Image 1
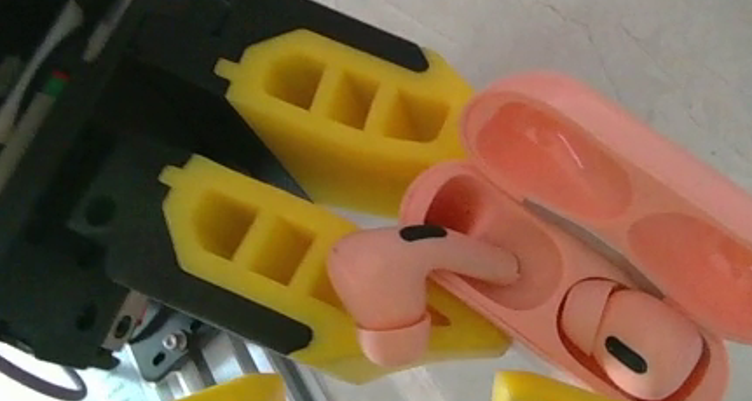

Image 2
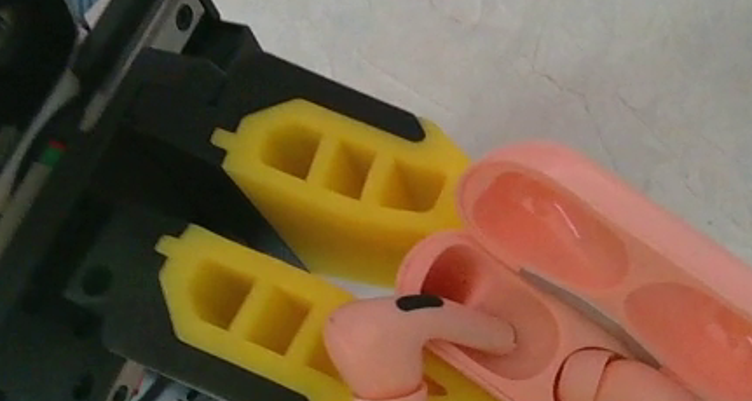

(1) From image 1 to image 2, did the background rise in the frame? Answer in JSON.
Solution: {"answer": "no"}
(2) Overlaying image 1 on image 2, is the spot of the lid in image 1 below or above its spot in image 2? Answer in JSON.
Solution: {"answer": "above"}
